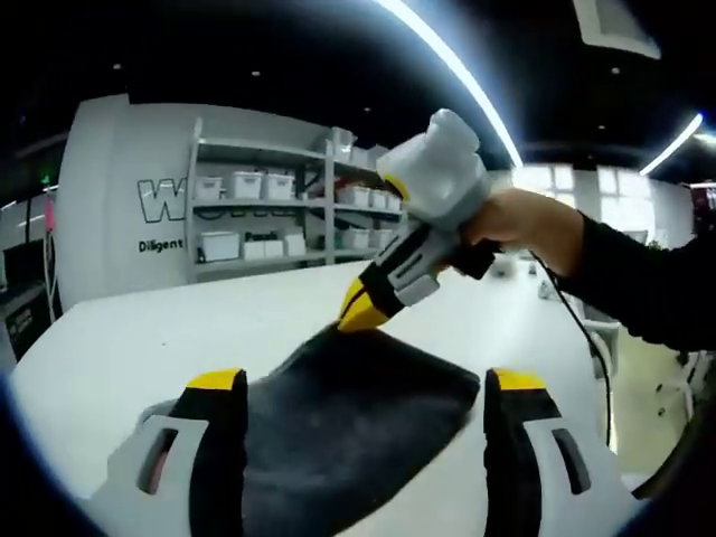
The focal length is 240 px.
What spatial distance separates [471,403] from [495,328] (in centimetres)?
27.2

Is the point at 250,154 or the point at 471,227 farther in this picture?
the point at 250,154

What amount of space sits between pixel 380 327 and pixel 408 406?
0.912 ft

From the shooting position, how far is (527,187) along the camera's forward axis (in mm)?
4295

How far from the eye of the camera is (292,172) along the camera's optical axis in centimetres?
270.1

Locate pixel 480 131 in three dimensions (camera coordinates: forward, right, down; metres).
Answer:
(3.476, 2.197, -2.512)

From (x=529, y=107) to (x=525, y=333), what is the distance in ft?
13.614

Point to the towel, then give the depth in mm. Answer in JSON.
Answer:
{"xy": [358, 414], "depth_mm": 182}

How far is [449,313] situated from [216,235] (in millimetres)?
2090

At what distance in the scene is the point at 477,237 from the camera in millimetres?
182

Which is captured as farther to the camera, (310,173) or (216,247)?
(310,173)

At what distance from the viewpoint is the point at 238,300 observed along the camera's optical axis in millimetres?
634

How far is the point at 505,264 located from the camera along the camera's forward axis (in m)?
0.918

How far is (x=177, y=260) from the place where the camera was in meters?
1.879

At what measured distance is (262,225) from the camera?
2537mm

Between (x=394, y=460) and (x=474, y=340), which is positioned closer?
(x=394, y=460)

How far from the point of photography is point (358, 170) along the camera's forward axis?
2.925 metres

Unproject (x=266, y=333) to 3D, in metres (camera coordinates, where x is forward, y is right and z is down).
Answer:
(0.422, -0.183, 0.129)
